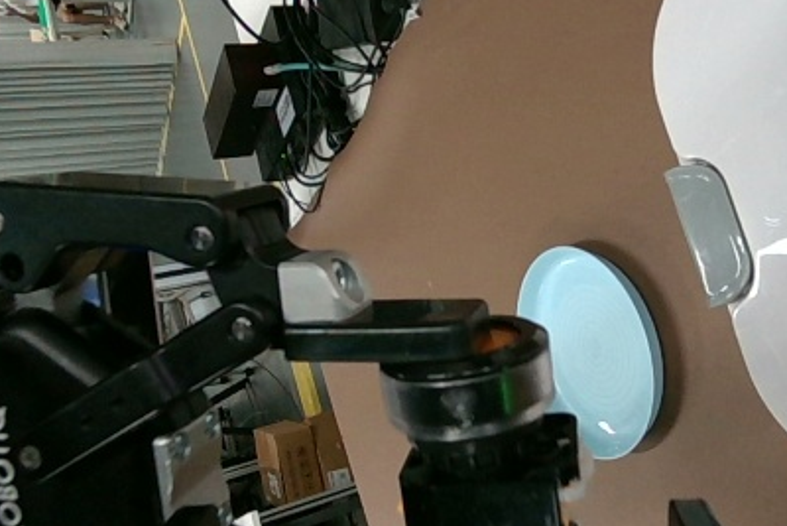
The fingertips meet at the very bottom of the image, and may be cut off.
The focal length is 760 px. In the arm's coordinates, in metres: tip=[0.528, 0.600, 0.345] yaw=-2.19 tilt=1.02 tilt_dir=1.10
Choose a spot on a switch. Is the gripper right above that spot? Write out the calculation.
Switch: at (486, 525)
Where the gripper would land: (520, 489)
Gap right in the image ≈ -0.004 m
Gap up in the image ≈ -0.009 m
Image right, in the arm's axes = (cos(yaw), sin(yaw)) = (cos(-2.19), sin(-2.19)) = (-0.580, -0.814)
Image up, in the arm's axes = (-sin(yaw), cos(yaw)) = (0.814, -0.580)
Move = gap right × image right + gap up × image up = -0.004 × (-0.580, -0.814) + (-0.009) × (0.814, -0.580) = (-0.005, 0.008) m
Target = tip + move = (0.528, 0.600) + (-0.005, 0.008) = (0.523, 0.608) m
Length of the move = √((-0.005)² + 0.008²) = 0.009 m
Lined up (within 0.02 m)? 0.009 < 0.02, so yes
